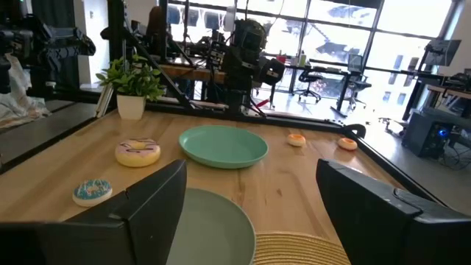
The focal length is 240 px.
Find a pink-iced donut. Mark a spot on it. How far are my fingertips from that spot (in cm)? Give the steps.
Where the fingertips would meet: at (257, 172), depth: about 10.9 cm
Pink-iced donut: at (137, 151), depth: about 43.6 cm
Forward = object depth - fingertip depth = 43.6 - 10.9 = 32.7 cm
Right of the fingertips: about -18.6 cm
Down from the fingertips: about 1.8 cm
Distance = sqrt(forward^2 + right^2 + down^2) = sqrt(32.7^2 + (-18.6)^2 + 1.8^2) = 37.7 cm
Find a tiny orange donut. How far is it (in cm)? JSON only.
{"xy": [347, 143], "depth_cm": 64.7}
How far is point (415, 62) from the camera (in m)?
4.07
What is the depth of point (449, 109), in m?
3.30
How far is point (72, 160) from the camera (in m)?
0.43
